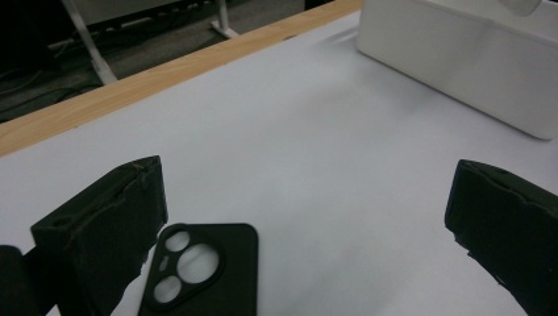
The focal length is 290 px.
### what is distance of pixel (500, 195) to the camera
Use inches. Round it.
Roughly 3 inches

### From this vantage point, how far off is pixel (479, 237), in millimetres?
Roughly 79 millimetres

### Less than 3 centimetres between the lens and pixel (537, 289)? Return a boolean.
False

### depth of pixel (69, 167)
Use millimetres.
Roughly 276 millimetres

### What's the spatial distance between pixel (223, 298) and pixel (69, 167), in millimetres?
Roughly 206 millimetres

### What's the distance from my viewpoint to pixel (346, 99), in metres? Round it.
Roughly 0.35 metres

